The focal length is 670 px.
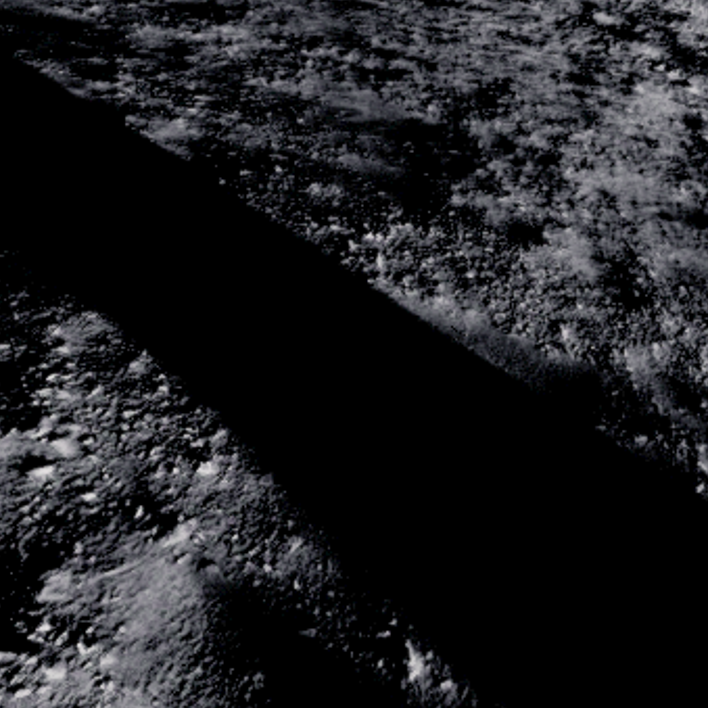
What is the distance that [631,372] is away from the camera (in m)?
5.52

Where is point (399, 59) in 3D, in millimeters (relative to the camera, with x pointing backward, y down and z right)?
(-9306, -4118, 585)

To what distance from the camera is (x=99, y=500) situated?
2.34 metres

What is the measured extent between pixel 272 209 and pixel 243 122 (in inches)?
62.8

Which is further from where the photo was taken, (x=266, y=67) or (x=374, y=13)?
(x=374, y=13)

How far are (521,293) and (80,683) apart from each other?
463 cm

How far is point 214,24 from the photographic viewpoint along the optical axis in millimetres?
7780

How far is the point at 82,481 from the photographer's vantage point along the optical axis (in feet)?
7.76

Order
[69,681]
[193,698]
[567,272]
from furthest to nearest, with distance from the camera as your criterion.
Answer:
[567,272] > [193,698] > [69,681]

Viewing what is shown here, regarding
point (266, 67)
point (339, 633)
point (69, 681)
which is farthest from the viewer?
point (266, 67)

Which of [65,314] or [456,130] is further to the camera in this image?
[456,130]

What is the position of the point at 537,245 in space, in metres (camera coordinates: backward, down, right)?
(-6.58, -1.04, 1.70)

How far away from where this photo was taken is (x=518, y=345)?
5077 millimetres

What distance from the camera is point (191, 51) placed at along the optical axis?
699 centimetres

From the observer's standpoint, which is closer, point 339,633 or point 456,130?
point 339,633

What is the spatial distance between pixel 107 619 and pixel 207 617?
34 cm

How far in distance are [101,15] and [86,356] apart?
217 inches

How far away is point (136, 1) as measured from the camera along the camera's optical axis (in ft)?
24.2

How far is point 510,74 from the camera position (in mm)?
10796

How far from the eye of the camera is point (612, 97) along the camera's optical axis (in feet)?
40.0

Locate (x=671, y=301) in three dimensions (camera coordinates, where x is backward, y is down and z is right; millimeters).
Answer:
(-6942, -523, 3043)

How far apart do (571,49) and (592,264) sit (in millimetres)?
8950

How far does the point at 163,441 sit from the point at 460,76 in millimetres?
8570
